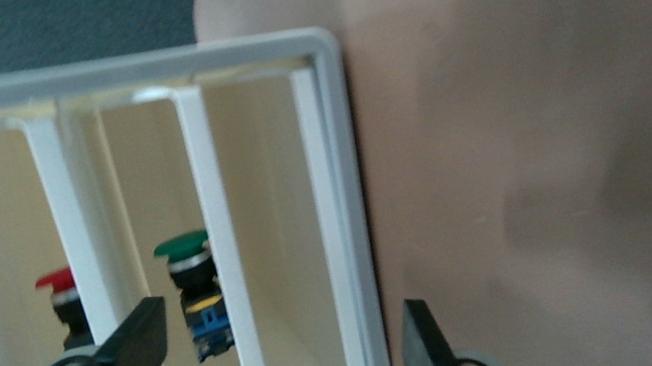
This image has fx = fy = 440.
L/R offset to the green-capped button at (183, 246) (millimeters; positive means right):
-70
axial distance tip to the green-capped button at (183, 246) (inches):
4.4
